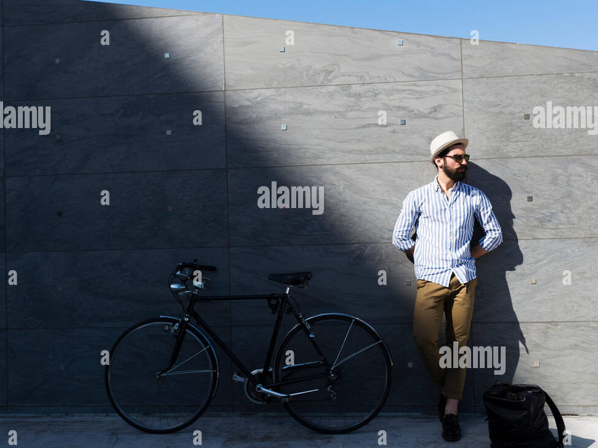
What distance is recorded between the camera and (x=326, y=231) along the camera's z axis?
4945 millimetres

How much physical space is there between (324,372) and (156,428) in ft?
4.47

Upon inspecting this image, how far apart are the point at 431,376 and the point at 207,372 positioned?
1694mm

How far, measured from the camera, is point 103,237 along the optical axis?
509 centimetres

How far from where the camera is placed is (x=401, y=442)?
428cm

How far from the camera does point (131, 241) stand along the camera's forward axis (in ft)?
16.7

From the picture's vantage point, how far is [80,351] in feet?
16.7

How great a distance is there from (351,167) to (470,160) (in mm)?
938

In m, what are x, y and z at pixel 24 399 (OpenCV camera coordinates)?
(-2.31, 1.48, 5.13)

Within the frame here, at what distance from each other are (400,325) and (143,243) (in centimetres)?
220

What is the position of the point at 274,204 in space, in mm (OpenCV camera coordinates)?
(-196, -163, 4983)

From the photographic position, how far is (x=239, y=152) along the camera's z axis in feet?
16.4

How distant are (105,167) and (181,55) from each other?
3.72 ft

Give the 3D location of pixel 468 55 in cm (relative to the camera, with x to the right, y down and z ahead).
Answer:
(135, -135, 490)

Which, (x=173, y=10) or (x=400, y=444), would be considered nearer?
(x=400, y=444)

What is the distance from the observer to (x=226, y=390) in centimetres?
496

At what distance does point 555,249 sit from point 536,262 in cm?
18

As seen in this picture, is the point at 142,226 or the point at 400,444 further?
the point at 142,226

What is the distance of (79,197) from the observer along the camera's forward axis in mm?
5133

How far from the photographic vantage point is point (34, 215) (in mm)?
5169
